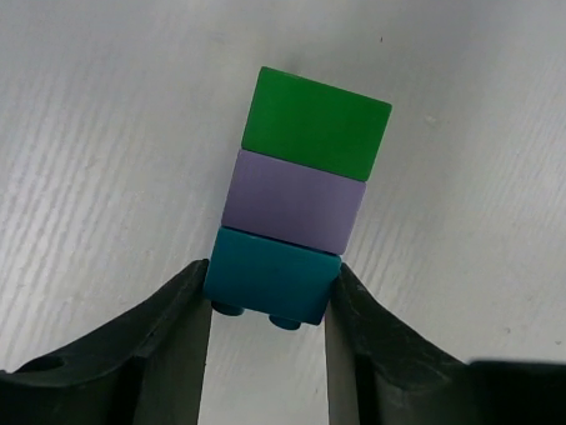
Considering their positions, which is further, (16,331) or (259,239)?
(16,331)

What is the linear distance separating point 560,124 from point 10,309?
0.218 metres

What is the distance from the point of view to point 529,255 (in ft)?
0.658

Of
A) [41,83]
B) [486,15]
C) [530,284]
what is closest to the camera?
[41,83]

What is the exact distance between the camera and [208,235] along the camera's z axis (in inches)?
6.97

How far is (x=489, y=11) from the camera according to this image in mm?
180

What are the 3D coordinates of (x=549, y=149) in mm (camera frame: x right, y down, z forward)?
(106, -25, 193)

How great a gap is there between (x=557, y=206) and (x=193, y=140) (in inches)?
5.84

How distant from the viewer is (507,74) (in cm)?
18.5

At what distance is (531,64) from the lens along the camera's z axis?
18.6 cm

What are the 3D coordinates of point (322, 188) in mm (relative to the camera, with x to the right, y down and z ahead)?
(9, -6, 117)

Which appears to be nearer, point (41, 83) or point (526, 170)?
point (41, 83)

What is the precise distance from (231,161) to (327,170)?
65mm

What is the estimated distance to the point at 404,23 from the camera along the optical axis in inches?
6.92

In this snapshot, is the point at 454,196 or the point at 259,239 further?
the point at 454,196

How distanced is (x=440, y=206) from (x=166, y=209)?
0.340 feet

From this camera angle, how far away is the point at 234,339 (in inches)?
7.30

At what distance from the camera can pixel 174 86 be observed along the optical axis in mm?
166

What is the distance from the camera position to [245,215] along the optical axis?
11.7 centimetres

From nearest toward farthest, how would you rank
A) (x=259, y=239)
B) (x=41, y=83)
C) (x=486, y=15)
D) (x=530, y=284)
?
(x=259, y=239)
(x=41, y=83)
(x=486, y=15)
(x=530, y=284)

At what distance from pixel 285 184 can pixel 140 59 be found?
8.1 centimetres

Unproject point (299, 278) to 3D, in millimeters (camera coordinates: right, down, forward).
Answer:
(4, 16, 121)

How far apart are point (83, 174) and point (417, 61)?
12.6 centimetres
